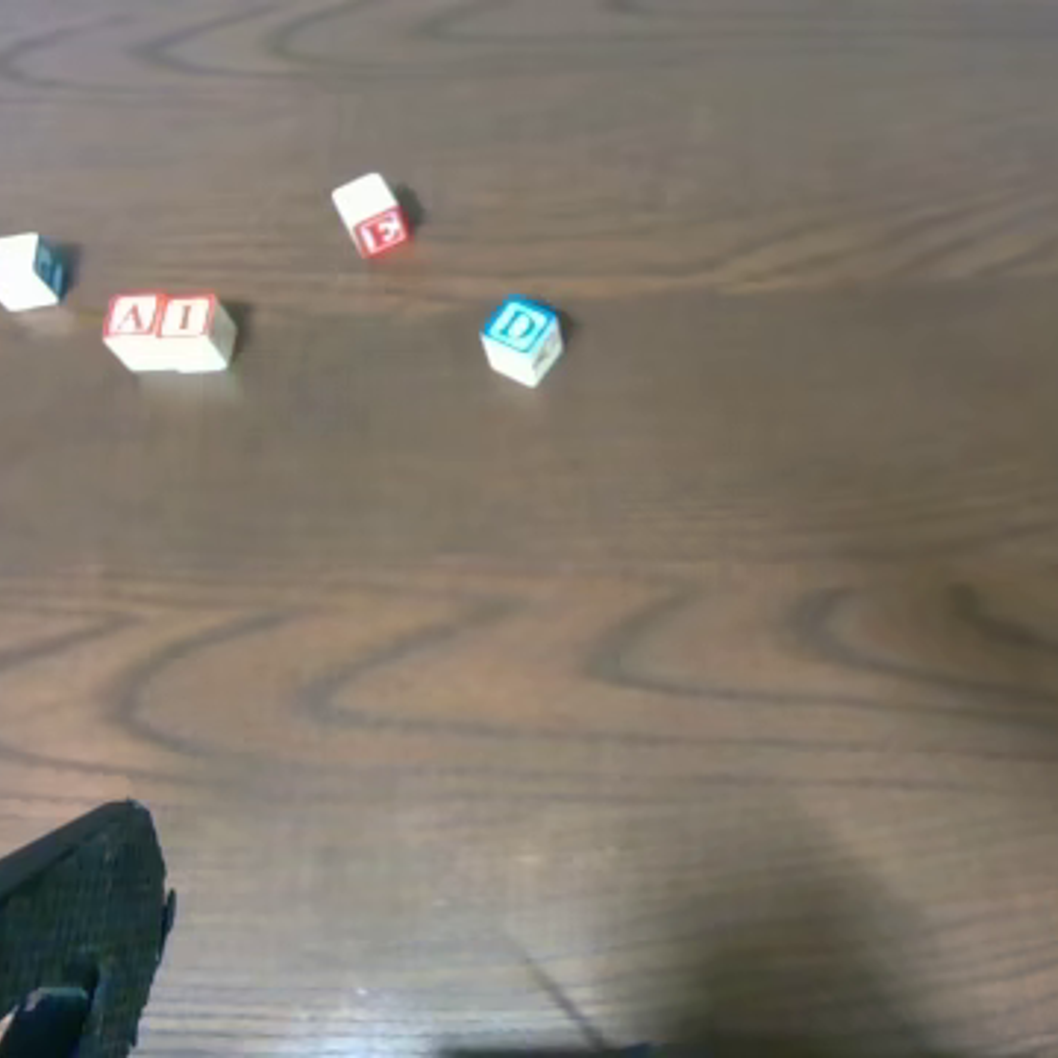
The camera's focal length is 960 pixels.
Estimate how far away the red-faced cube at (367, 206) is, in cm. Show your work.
Actual size ~ 4.2 cm
Edge pixels: (354, 180), (388, 248)
Apparent size = sqrt((388 - 354)**2 + (248 - 180)**2) = 76 px
Depth = focal length * actual size / apparent size = 960 * 4.2 / 76 = 53.1 cm
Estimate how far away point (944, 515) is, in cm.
46.4
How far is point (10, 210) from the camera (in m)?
0.604
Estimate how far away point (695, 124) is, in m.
0.587
